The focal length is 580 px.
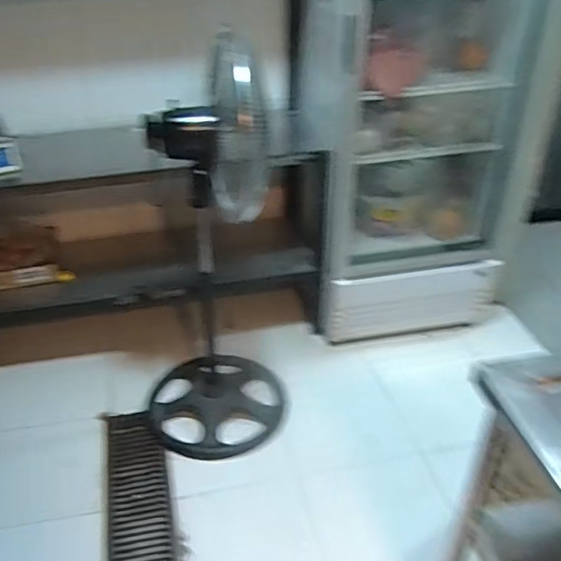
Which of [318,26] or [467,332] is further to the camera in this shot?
[467,332]

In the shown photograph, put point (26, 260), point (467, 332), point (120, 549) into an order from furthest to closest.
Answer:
point (467, 332), point (26, 260), point (120, 549)

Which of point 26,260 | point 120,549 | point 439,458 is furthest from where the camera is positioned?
point 26,260

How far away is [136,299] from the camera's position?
2.14 metres

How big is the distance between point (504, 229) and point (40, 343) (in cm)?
184.6

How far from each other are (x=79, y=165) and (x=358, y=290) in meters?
1.10

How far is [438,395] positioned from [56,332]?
148.9 cm

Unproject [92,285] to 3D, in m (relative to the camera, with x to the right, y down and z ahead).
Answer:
(-0.718, 0.024, 2.168)

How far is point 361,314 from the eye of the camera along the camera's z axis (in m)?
2.23

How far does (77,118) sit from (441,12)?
1367 mm

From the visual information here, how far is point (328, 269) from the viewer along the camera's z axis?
7.016ft

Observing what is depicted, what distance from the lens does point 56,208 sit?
2.23m

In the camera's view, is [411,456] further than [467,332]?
No

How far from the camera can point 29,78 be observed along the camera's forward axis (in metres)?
2.05

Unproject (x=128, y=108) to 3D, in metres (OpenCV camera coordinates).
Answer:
(-0.569, -0.630, 2.172)

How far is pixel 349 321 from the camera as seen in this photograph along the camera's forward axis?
2218mm

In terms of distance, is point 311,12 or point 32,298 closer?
point 311,12

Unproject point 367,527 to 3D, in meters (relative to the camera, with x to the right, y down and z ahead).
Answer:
(0.247, 0.710, 1.648)

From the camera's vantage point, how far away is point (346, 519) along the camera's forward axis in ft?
5.57

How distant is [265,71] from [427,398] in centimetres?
127.8

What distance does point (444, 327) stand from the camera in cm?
240.9

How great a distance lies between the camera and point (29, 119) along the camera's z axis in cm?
211.5

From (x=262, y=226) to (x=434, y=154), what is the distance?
70.6 centimetres
